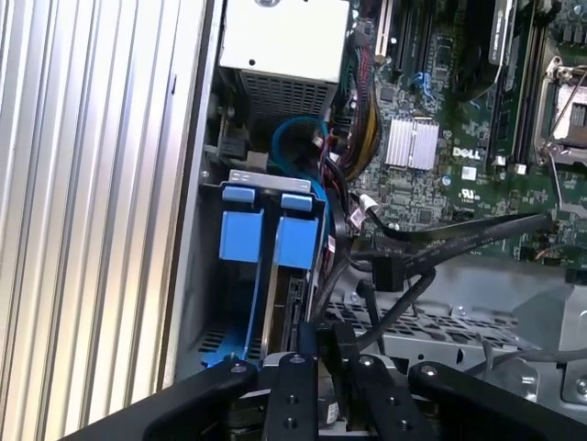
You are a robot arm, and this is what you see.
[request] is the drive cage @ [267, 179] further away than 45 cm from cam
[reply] no
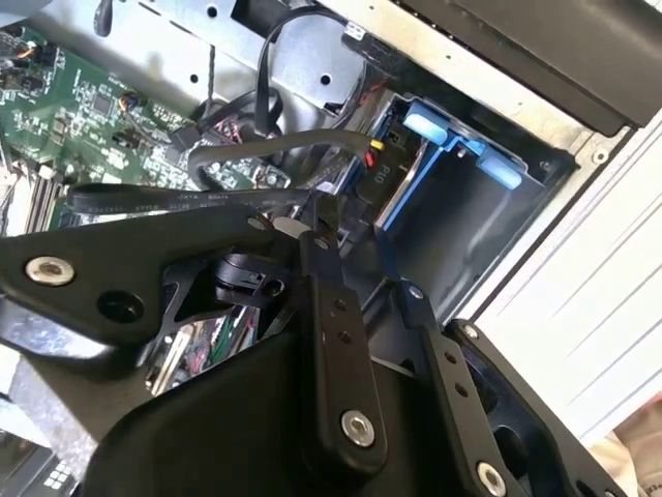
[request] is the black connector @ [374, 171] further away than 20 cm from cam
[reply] no
